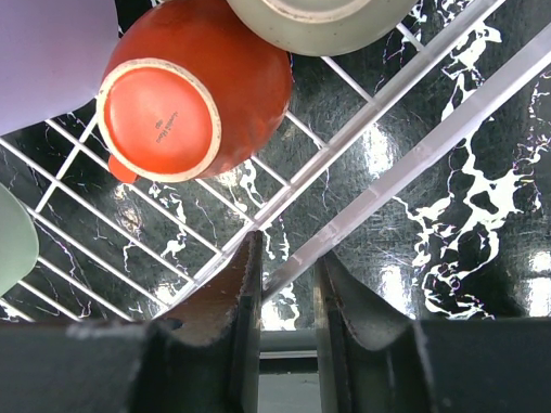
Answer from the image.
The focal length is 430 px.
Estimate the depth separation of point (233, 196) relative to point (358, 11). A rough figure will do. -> I'd say 0.16 m.
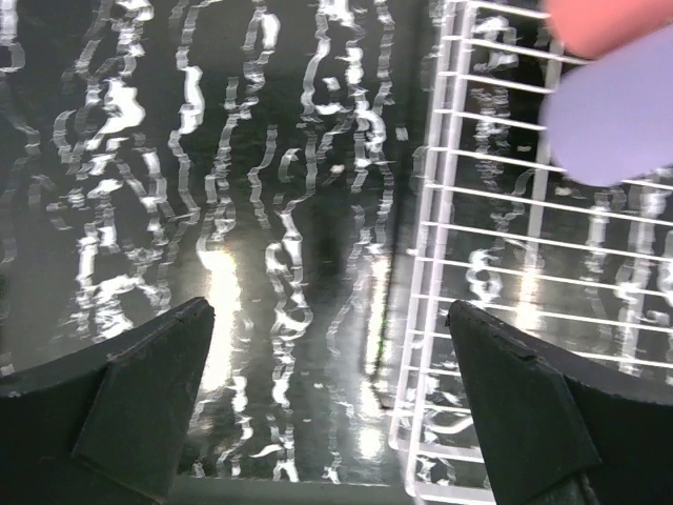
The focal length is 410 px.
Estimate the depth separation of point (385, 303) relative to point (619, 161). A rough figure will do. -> I'd say 0.08 m.
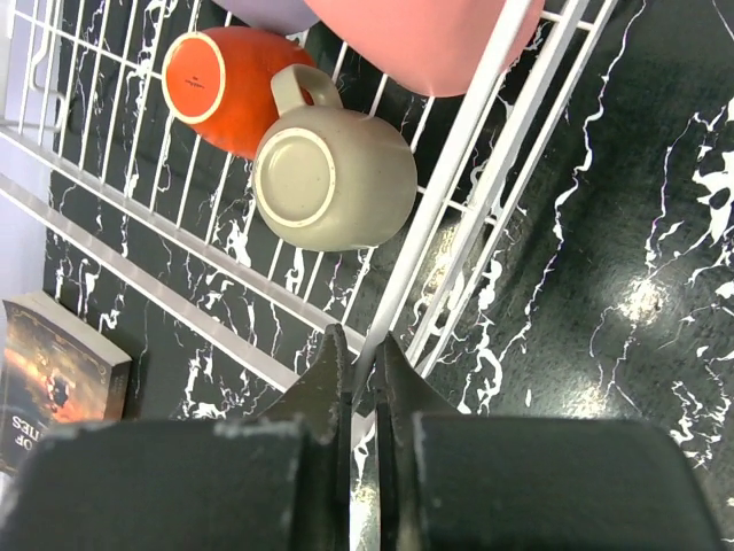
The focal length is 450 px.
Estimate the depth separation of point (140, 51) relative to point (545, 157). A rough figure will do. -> I'd say 0.12 m.
